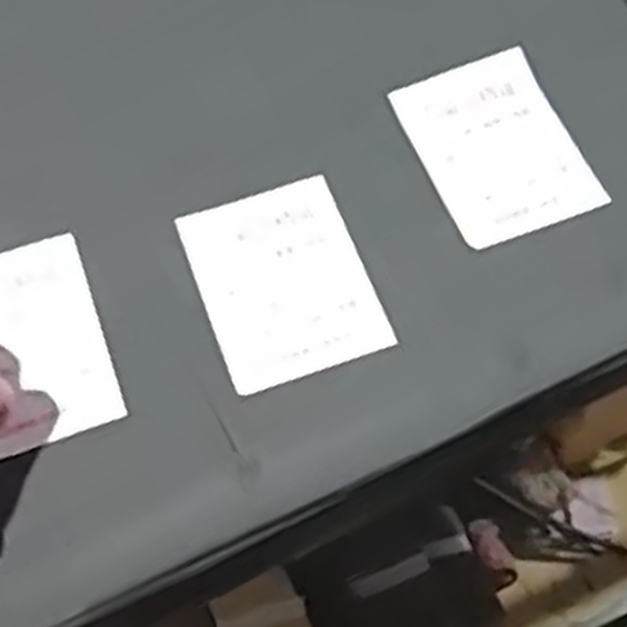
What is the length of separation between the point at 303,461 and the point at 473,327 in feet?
0.33

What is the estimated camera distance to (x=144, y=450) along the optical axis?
1.561ft

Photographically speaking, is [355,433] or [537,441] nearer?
[355,433]

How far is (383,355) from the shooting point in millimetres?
487

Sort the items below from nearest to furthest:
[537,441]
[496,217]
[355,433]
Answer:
[355,433]
[496,217]
[537,441]

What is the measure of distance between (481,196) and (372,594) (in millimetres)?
550

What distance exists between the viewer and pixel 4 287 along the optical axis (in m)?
0.52

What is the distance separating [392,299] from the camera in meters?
0.50

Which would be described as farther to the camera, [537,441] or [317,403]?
[537,441]

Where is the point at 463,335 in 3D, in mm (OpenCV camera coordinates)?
(69, 10, 489)

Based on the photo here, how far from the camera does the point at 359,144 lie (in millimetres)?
559

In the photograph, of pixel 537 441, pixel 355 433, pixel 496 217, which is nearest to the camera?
pixel 355 433

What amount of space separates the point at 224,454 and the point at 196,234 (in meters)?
0.12

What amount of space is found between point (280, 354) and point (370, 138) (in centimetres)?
13.5

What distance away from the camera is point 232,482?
461 mm

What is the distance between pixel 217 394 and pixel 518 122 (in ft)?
0.69

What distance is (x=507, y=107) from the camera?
0.56 metres

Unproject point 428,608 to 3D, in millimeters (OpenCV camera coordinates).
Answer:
(107, 276, 973)

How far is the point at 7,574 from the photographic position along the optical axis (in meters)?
0.45

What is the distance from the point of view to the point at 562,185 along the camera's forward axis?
52.9 centimetres

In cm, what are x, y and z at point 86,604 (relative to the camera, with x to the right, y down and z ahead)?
(-9.3, 12.0, 44.0)

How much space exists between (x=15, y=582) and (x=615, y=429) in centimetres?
88.6
